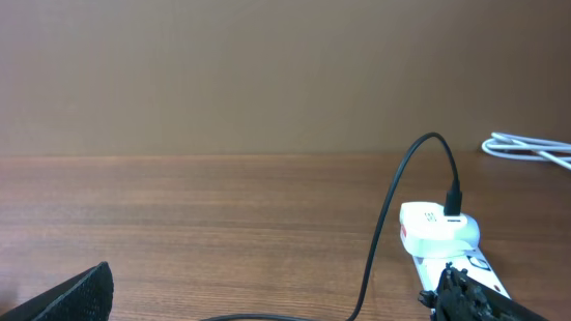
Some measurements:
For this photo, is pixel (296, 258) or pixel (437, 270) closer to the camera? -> pixel (437, 270)
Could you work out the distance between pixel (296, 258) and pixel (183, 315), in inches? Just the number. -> 5
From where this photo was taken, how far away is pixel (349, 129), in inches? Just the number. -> 24
